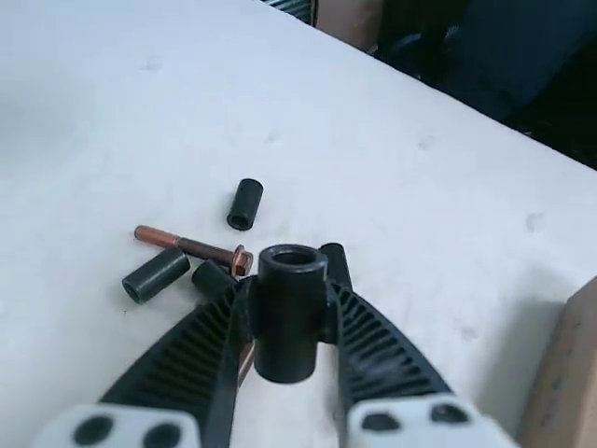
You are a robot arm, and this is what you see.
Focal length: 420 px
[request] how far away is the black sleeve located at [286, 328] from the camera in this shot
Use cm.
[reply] 11.8 cm or so.
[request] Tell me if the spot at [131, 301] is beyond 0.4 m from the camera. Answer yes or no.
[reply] no
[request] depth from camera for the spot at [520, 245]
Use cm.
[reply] Somewhere near 32.8 cm.
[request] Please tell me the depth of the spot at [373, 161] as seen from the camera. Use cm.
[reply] Depth: 36.4 cm.
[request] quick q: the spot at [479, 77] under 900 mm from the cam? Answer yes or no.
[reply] yes
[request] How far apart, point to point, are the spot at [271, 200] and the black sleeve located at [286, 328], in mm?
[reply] The distance is about 199 mm.
